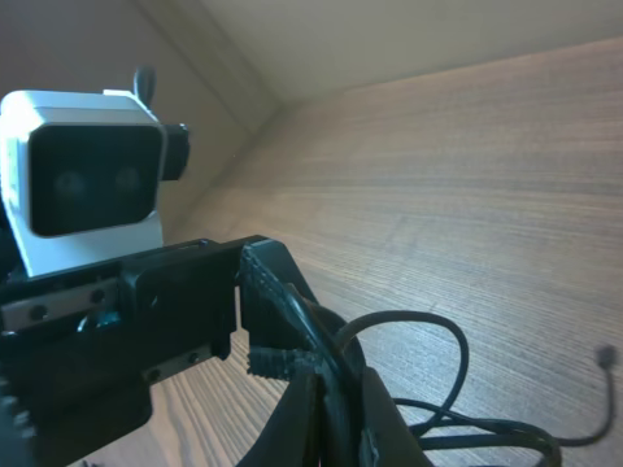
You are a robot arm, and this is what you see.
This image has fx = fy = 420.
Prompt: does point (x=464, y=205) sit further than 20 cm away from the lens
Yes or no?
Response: yes

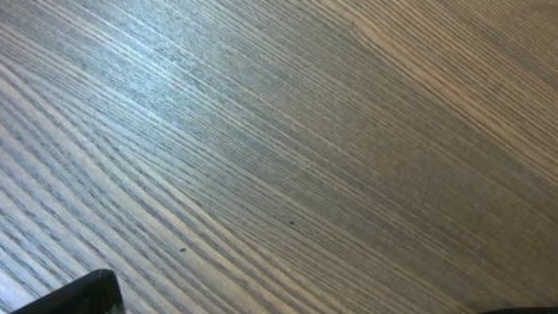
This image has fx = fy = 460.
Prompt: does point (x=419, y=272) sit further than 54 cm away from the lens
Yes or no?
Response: no

